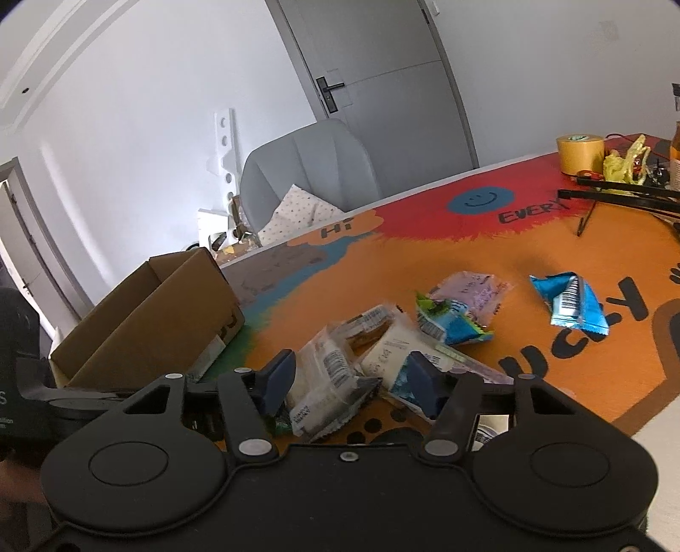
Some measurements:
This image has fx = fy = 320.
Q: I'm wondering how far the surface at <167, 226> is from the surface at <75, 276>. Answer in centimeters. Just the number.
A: 117.9
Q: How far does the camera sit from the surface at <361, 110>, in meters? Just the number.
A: 1.674
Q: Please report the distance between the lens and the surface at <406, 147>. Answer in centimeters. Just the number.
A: 179.0
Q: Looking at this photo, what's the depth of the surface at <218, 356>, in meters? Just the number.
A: 0.309
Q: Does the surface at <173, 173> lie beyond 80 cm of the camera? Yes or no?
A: yes
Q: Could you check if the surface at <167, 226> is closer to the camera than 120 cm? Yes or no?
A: no
